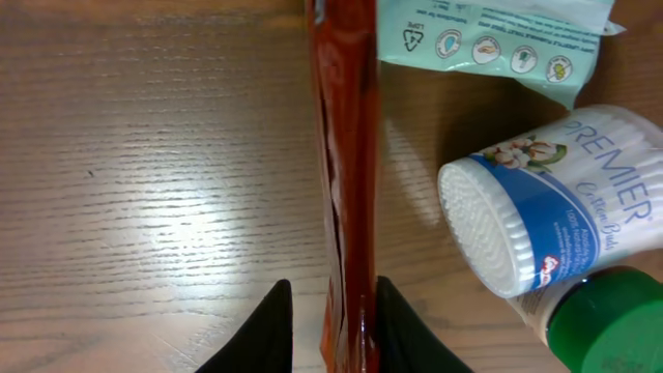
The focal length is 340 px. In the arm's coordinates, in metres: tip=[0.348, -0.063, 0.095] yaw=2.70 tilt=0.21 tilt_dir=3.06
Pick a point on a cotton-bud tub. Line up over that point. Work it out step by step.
Cotton-bud tub: at (539, 197)
Going straight down, the gripper lands at: (292, 181)
Error right in the image ~ 0.101 m
Error up in the image ~ 0.011 m (as if seen from straight overhead; perspective puts the point's pixel below the landing spot)
Image right, in the arm's axes = (cos(yaw), sin(yaw)) = (cos(2.70), sin(2.70)) = (-0.904, 0.427)
Image up, in the arm's axes = (-sin(yaw), cos(yaw)) = (-0.427, -0.904)
Move = error right * image right + error up * image up = 0.101 * (-0.904, 0.427) + 0.011 * (-0.427, -0.904) = (-0.096, 0.033) m
Target = tip + move = (0.348, -0.063) + (-0.096, 0.033) = (0.252, -0.030) m
Distance to move = sqrt((-0.096)**2 + 0.033**2) = 0.102 m
Lined up before moving (within 0.02 m)? 0.102 >= 0.02, so no
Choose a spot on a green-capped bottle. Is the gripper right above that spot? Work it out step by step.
Green-capped bottle: at (611, 321)
Going straight down, the gripper lands at: (292, 181)
Error right in the image ~ 0.143 m
Error up in the image ~ -0.051 m
Image right, in the arm's axes = (cos(yaw), sin(yaw)) = (cos(2.70), sin(2.70)) = (-0.904, 0.427)
Image up, in the arm's axes = (-sin(yaw), cos(yaw)) = (-0.427, -0.904)
Move = error right * image right + error up * image up = 0.143 * (-0.904, 0.427) + (-0.051) * (-0.427, -0.904) = (-0.107, 0.107) m
Target = tip + move = (0.348, -0.063) + (-0.107, 0.107) = (0.241, 0.044) m
Distance to move = sqrt((-0.107)**2 + 0.107**2) = 0.151 m
Lined up (within 0.02 m)? 0.151 >= 0.02, so no
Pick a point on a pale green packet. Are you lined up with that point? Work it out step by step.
Pale green packet: at (487, 37)
Going straight down, the gripper lands at: (292, 181)
Error right in the image ~ 0.088 m
Error up in the image ~ 0.076 m
Image right, in the arm's axes = (cos(yaw), sin(yaw)) = (cos(2.70), sin(2.70)) = (-0.904, 0.427)
Image up, in the arm's axes = (-sin(yaw), cos(yaw)) = (-0.427, -0.904)
Move = error right * image right + error up * image up = 0.088 * (-0.904, 0.427) + 0.076 * (-0.427, -0.904) = (-0.112, -0.031) m
Target = tip + move = (0.348, -0.063) + (-0.112, -0.031) = (0.236, -0.094) m
Distance to move = sqrt((-0.112)**2 + (-0.031)**2) = 0.116 m
Lined up (within 0.02 m)? 0.116 >= 0.02, so no
